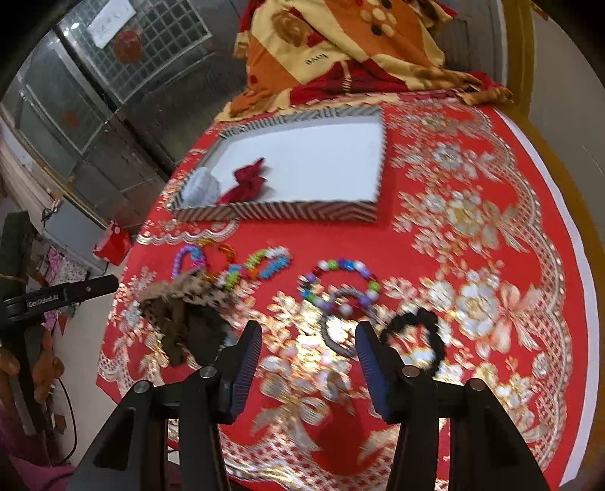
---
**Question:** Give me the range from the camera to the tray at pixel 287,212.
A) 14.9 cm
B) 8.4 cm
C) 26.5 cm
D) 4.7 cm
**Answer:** C) 26.5 cm

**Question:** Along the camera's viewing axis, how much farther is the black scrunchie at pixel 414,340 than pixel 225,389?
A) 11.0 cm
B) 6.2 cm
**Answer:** A) 11.0 cm

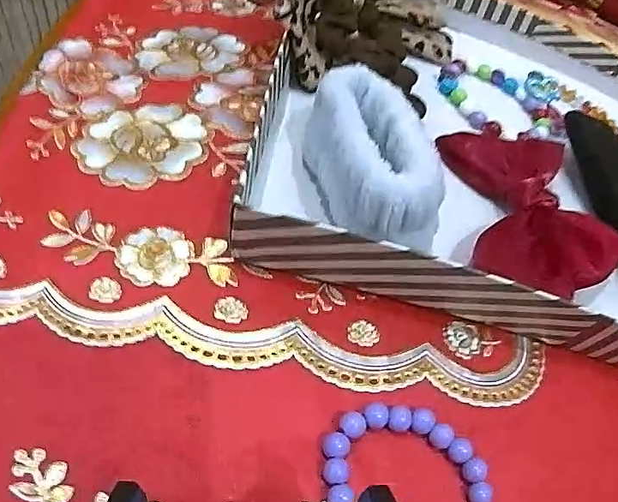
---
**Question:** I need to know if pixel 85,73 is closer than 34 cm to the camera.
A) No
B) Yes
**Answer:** B) Yes

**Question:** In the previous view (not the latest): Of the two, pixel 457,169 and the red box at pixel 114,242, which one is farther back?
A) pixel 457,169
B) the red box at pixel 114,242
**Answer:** B) the red box at pixel 114,242

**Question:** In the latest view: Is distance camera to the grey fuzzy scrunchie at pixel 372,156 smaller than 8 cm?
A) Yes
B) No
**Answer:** B) No

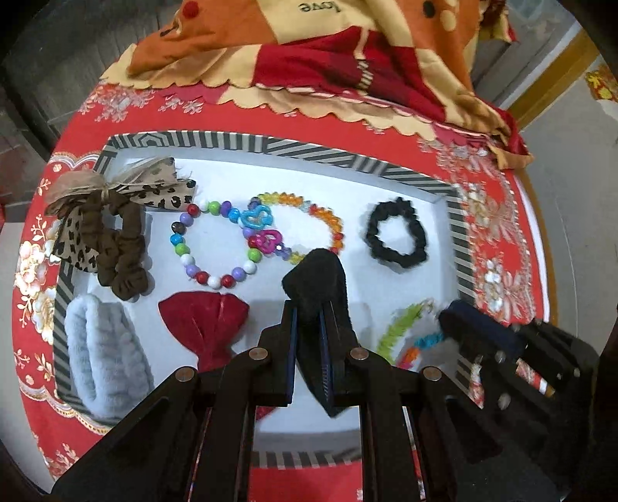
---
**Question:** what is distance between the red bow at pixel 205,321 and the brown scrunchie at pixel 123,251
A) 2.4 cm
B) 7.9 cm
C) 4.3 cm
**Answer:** B) 7.9 cm

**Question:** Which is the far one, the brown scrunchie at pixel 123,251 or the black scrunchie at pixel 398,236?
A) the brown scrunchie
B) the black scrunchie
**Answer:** B) the black scrunchie

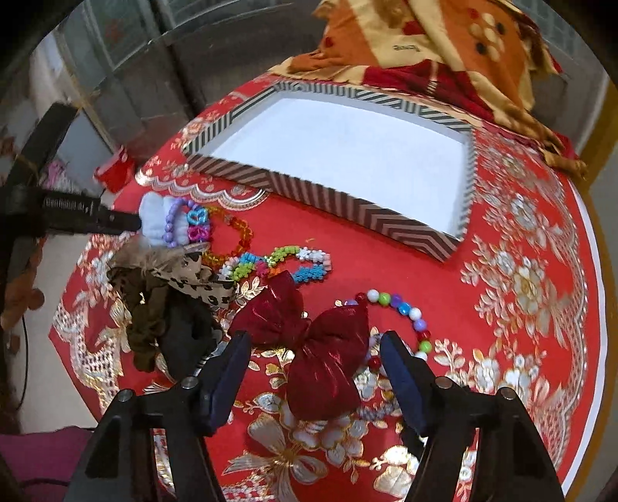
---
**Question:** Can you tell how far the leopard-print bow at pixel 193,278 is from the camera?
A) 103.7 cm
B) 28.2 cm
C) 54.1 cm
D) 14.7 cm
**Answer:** D) 14.7 cm

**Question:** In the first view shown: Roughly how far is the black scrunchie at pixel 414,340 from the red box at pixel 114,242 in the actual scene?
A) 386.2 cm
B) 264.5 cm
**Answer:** B) 264.5 cm

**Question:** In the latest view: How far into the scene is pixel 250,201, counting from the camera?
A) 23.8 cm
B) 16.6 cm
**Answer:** A) 23.8 cm

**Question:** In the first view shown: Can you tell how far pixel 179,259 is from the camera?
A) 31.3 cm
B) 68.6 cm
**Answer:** A) 31.3 cm

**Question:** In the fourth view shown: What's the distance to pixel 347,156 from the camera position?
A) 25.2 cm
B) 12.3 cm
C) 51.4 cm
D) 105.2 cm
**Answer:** A) 25.2 cm

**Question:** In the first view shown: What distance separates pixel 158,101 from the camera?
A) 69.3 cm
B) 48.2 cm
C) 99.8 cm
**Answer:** A) 69.3 cm

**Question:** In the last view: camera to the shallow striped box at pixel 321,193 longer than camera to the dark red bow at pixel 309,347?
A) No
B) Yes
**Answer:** B) Yes

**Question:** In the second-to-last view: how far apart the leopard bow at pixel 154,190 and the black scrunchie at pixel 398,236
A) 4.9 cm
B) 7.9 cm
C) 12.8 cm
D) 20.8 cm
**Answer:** D) 20.8 cm

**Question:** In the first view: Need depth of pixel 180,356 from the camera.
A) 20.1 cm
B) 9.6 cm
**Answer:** A) 20.1 cm

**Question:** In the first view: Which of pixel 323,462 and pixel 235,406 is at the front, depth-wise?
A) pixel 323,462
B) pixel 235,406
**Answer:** B) pixel 235,406

